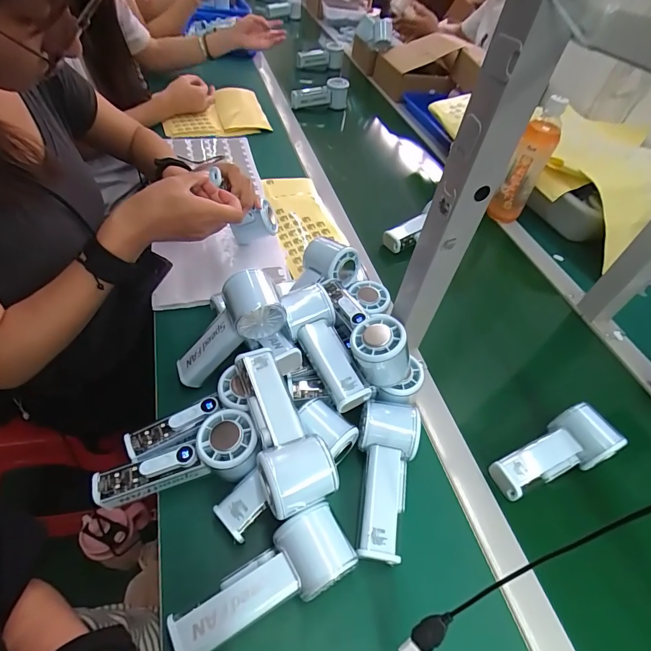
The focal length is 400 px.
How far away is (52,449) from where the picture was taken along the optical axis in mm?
731

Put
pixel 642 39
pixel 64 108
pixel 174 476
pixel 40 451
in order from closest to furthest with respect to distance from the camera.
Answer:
pixel 642 39 → pixel 174 476 → pixel 64 108 → pixel 40 451

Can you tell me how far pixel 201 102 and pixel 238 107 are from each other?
0.286ft

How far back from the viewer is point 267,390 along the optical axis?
1.260 feet

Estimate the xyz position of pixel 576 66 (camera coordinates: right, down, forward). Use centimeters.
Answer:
(56.7, -58.5, 90.0)

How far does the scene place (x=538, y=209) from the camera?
0.79 meters

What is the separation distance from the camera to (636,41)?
0.914 ft

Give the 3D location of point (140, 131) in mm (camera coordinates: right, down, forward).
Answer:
(-315, -330, 678)

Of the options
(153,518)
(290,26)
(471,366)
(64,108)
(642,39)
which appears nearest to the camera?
(642,39)

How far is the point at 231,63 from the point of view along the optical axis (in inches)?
44.90

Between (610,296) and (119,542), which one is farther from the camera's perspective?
(119,542)

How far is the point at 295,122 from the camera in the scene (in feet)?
3.55

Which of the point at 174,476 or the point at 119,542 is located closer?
the point at 174,476

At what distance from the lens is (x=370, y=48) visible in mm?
1276

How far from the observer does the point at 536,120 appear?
0.68m

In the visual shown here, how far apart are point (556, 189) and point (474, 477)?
23.17 inches

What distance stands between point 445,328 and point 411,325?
2.625 ft

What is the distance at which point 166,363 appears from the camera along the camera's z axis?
610 mm

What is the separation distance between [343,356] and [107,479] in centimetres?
25.5

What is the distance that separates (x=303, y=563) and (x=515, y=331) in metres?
0.97

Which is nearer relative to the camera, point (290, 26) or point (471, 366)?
point (471, 366)

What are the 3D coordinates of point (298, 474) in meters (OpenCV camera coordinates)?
(-0.023, 0.127, 0.340)

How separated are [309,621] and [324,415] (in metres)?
0.17
